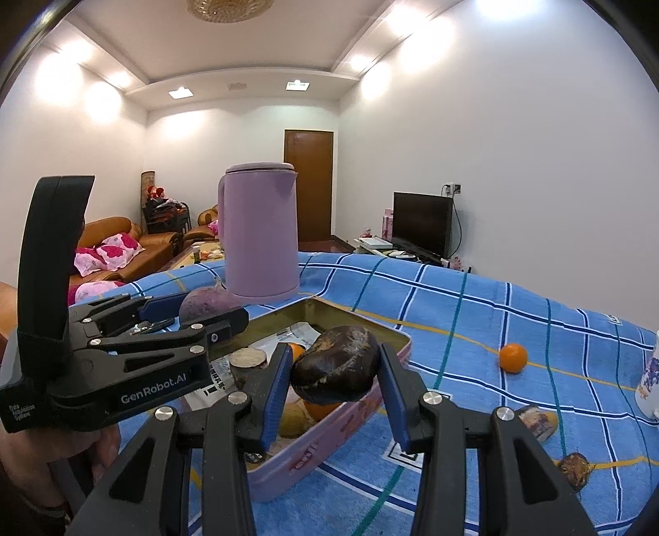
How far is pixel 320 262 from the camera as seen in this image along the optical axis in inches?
20.02

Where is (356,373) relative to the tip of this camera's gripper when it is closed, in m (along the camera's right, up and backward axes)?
(0.008, 0.002, 0.035)

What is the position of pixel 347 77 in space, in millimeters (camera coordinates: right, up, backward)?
(231, 3089, -2851)

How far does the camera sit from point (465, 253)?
1.631m

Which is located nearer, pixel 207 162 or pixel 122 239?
pixel 122 239

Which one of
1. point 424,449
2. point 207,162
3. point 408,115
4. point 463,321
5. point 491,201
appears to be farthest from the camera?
point 207,162

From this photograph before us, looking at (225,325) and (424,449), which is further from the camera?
(225,325)

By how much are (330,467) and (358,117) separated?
3944mm

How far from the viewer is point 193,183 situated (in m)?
3.638

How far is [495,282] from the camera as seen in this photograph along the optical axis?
13.81 inches

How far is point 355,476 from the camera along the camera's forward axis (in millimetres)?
143

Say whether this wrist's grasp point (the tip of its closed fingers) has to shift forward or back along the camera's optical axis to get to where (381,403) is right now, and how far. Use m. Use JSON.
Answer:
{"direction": "forward", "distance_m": 0.082}

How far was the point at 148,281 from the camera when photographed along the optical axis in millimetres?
391

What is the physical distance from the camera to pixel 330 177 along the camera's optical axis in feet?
14.017

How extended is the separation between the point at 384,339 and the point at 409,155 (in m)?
2.395

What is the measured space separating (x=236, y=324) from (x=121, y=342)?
0.080 metres

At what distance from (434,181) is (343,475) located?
84.73 inches

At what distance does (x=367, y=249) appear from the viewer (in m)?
2.317

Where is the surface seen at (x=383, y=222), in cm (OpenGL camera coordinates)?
(54.3, 64.6, -257.4)

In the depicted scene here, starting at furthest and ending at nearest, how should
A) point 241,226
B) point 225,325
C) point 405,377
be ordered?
point 241,226 → point 225,325 → point 405,377

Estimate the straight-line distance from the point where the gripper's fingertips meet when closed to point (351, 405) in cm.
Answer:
6.3

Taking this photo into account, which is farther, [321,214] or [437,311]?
[321,214]

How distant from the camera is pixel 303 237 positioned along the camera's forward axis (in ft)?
14.835

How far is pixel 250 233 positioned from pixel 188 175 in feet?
14.258

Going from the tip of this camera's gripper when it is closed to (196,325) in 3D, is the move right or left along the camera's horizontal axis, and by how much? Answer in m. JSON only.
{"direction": "left", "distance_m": 0.078}

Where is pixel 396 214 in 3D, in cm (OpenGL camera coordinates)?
(59.5, 63.6, -221.4)

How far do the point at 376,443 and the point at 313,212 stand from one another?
448.9cm
